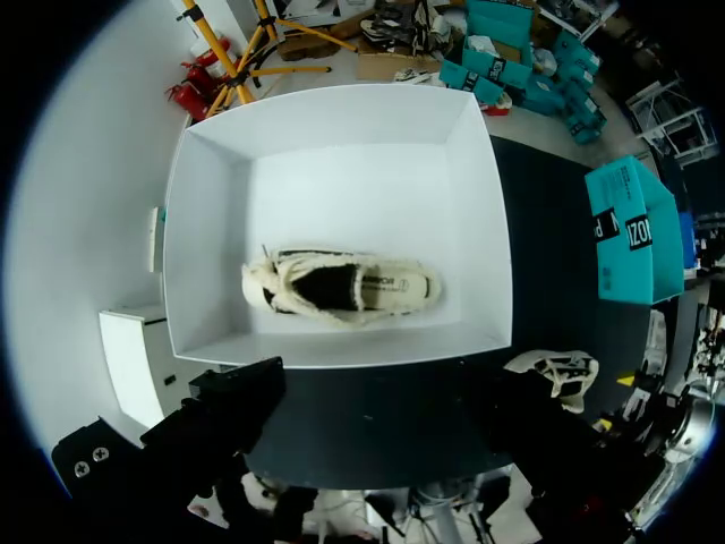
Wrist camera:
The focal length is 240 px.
Prompt: Estimate the camera's range to point (315, 362). In centimeters, please. Answer in JSON.
Response: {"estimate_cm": 21.8}

Prompt: In this picture, how far from the camera is point (407, 432) in centimeters? Answer in JSON.
Response: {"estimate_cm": 34.5}

Prompt: Distance from camera to point (450, 149): does it exceed 22 cm? Answer in JSON.
Response: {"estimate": true}

